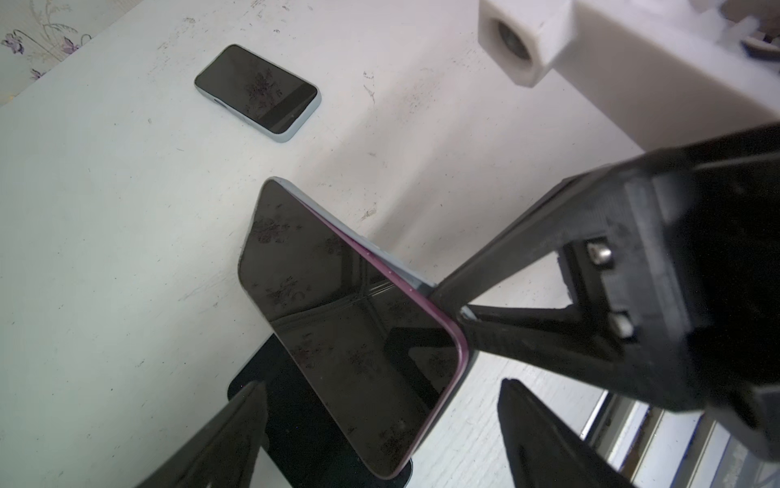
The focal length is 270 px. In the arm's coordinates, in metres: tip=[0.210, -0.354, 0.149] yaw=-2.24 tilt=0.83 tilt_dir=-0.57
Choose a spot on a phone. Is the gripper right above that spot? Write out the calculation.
Phone: at (261, 92)
Where the gripper would land: (387, 391)
Gap right in the picture ~ -0.148 m
Gap up in the picture ~ 0.271 m
Picture right, in the arm's axes = (cos(yaw), sin(yaw)) = (cos(-2.24), sin(-2.24)) = (-0.620, -0.784)
Picture up, in the arm's axes = (-sin(yaw), cos(yaw)) = (0.784, -0.620)
Move = gap right * picture right + gap up * picture up = -0.148 * (-0.620, -0.784) + 0.271 * (0.784, -0.620) = (0.304, -0.052) m
New position = tip + move = (0.210, -0.354) + (0.304, -0.052) = (0.514, -0.406) m
Length of the move = sqrt(0.304**2 + (-0.052)**2) = 0.308 m
Lined up (within 0.02 m)? 0.308 >= 0.02, so no
